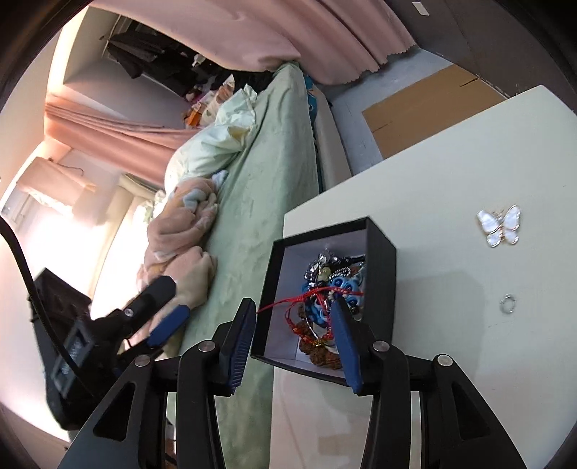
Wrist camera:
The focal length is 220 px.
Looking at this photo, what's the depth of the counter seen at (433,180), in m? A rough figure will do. ~0.17 meters.
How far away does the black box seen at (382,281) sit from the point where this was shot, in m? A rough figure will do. ~0.15 meters.
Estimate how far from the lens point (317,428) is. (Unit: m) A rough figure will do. ~0.16 meters.
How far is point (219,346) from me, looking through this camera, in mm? ~78 millimeters.
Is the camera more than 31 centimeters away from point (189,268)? Yes.
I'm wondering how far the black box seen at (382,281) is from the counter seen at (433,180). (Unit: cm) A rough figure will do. ~12 centimeters.
